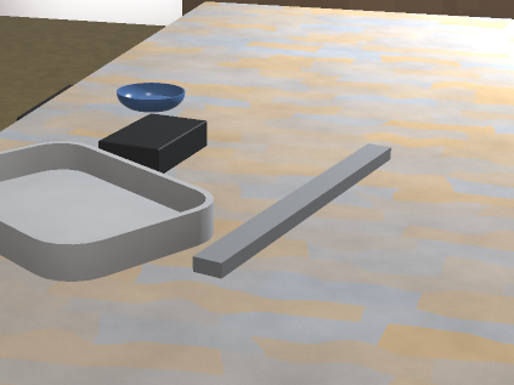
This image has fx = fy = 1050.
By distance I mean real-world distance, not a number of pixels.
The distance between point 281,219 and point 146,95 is 35 centimetres.
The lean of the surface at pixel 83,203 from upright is 90°.
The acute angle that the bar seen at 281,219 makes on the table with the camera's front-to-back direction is 28°.
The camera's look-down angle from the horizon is 20°.
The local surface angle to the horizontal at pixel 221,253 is 1°.
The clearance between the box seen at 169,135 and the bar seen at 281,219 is 11 centimetres.
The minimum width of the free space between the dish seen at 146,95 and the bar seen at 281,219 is 20 centimetres.
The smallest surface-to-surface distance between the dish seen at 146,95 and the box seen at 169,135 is 7 centimetres.
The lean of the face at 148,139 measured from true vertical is 90°.
